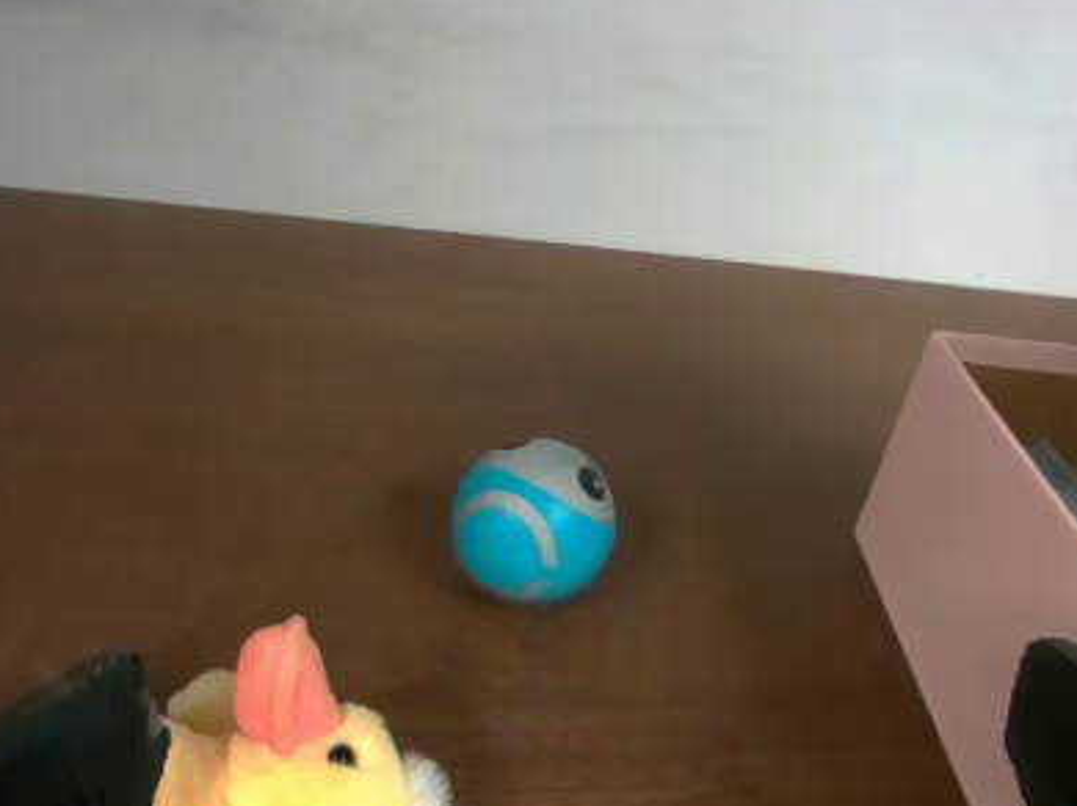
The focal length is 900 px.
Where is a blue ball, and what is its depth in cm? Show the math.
Location: (531, 523)
Opposite edges: (454, 520), (614, 520)
Size in the image = 614 − 454 = 160 px
Actual size ≈ 5.5 cm
Depth = focal length × actual size ÷ size in the image = 900 × 5.5 ÷ 160 = 30.9 cm
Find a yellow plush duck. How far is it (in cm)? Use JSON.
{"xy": [294, 790], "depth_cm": 20.7}
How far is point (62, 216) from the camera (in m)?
0.553
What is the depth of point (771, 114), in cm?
58.9
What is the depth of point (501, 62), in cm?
56.2
